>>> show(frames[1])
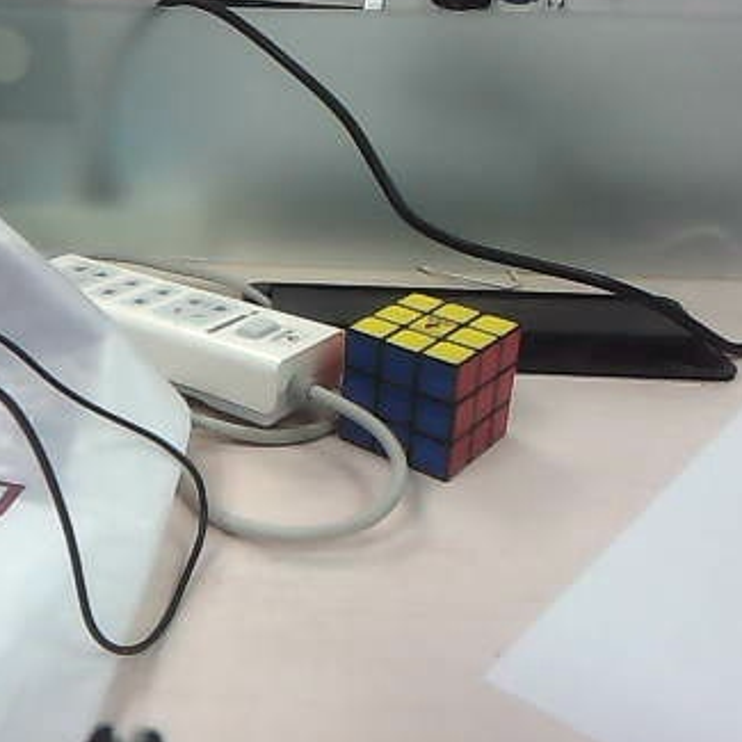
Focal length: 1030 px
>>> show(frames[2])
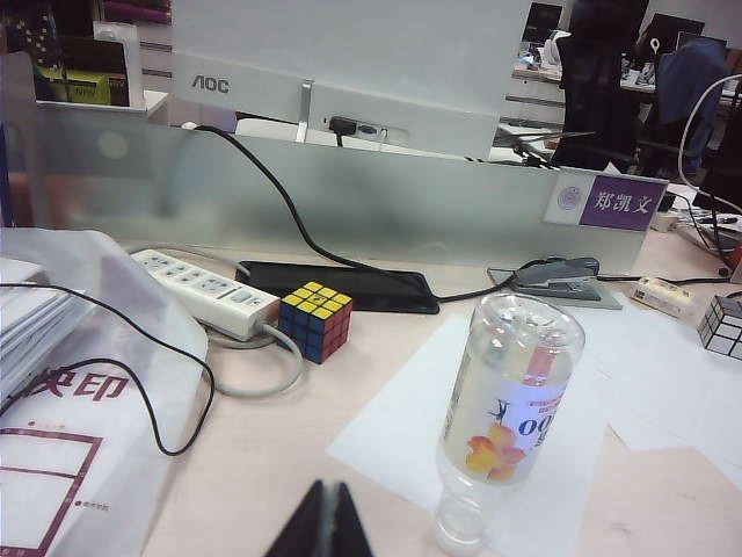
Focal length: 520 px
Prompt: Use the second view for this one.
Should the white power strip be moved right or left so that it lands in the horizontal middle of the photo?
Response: right

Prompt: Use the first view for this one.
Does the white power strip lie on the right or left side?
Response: left

